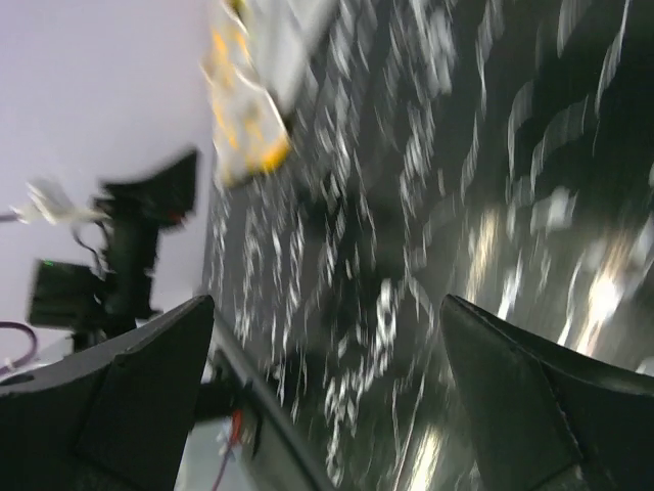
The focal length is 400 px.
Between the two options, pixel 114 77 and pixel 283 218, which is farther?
pixel 114 77

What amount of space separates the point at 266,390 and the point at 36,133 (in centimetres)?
54.2

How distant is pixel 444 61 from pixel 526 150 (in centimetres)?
9.9

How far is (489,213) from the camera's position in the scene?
0.805 ft

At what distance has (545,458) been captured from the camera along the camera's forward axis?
7.8 centimetres

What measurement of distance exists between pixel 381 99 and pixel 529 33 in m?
0.133

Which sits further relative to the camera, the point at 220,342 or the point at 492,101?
the point at 220,342

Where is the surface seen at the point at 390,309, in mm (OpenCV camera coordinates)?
(48, 48, 320)

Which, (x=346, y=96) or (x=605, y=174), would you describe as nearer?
(x=605, y=174)

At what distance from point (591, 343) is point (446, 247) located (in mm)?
105

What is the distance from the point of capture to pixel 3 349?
687 millimetres

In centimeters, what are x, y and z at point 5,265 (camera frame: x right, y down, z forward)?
(-54.2, 2.6, 65.9)

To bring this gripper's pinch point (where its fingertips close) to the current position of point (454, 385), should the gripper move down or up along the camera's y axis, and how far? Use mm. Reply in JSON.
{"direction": "down", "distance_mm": 70}

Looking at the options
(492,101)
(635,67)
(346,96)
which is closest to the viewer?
(635,67)

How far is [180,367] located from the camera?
0.380 feet

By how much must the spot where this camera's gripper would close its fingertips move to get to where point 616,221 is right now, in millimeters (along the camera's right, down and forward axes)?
(136, -33, 38)

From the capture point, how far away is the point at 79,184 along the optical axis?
67.8 cm

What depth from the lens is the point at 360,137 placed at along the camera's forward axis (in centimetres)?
36.3

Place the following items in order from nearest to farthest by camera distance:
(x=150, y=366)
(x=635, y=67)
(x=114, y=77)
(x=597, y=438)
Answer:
1. (x=597, y=438)
2. (x=150, y=366)
3. (x=635, y=67)
4. (x=114, y=77)

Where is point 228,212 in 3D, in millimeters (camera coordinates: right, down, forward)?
(-172, -63, 671)

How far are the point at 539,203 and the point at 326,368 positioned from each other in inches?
10.16

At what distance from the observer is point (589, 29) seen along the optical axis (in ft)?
0.656

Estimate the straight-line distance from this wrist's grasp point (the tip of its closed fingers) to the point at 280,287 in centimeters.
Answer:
35.1

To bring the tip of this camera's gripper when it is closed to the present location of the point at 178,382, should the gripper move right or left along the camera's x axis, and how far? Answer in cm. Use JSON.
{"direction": "left", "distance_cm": 4.2}

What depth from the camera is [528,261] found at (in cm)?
22.3

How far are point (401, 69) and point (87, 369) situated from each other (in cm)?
31.2

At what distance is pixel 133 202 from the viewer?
42.6 centimetres
